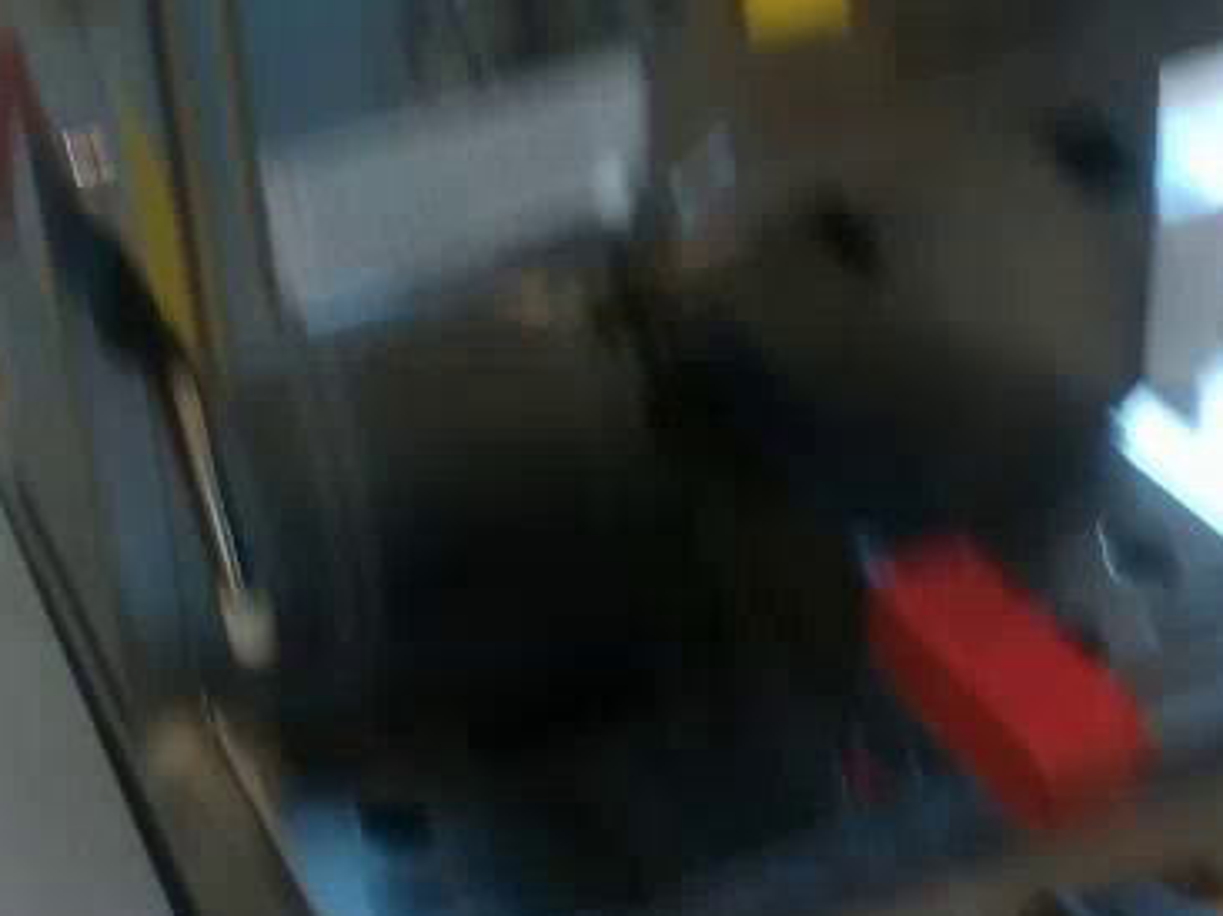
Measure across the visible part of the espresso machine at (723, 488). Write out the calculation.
True size ≈ 35.2 cm
Edge pixels: (1, 488), (1211, 488)
Size in the image = 1211 - 1 = 1210 px
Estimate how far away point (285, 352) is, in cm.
34.9
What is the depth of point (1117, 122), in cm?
53.6
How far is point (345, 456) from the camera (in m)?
0.51
